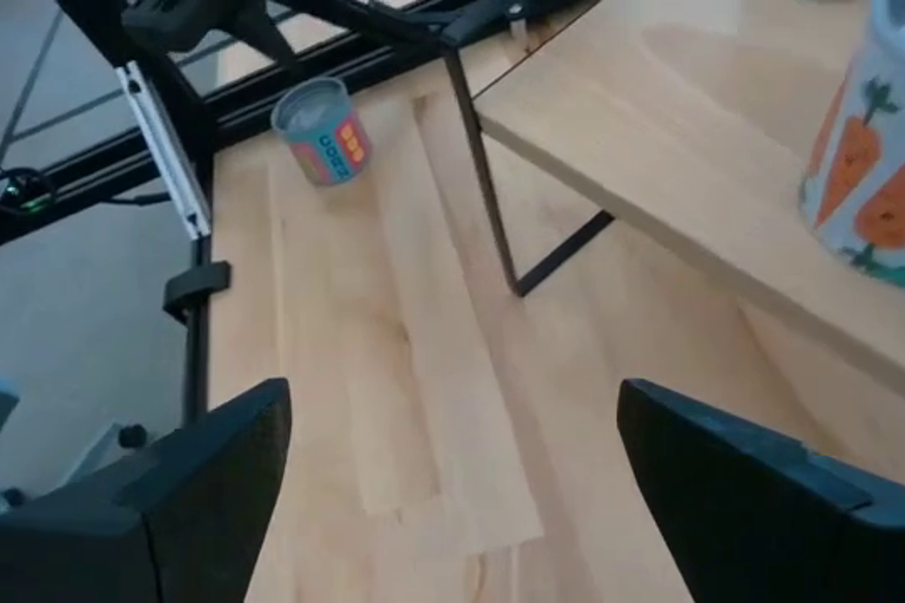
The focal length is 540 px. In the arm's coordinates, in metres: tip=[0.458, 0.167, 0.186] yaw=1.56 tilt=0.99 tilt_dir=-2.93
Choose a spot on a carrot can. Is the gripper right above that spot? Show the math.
Carrot can: pixel (875, 190)
Spot straight below the gripper: (564, 558)
Error right in the image ≈ 0.098 m
Error up in the image ≈ 0.049 m
Image right, in the arm's axes = (cos(yaw), sin(yaw)) = (cos(1.56), sin(1.56)) = (0.011, 1.000)
Image up, in the arm's axes = (-sin(yaw), cos(yaw)) = (-1.000, 0.011)
Move = error right * image right + error up * image up = 0.098 * (0.011, 1.000) + 0.049 * (-1.000, 0.011) = (-0.048, 0.099) m
New position = tip + move = (0.458, 0.167) + (-0.048, 0.099) = (0.410, 0.266) m
Distance to move = sqrt((-0.048)^2 + 0.099^2) = 0.110 m
Lined up (within 0.02 m)? 0.110 >= 0.02, so no
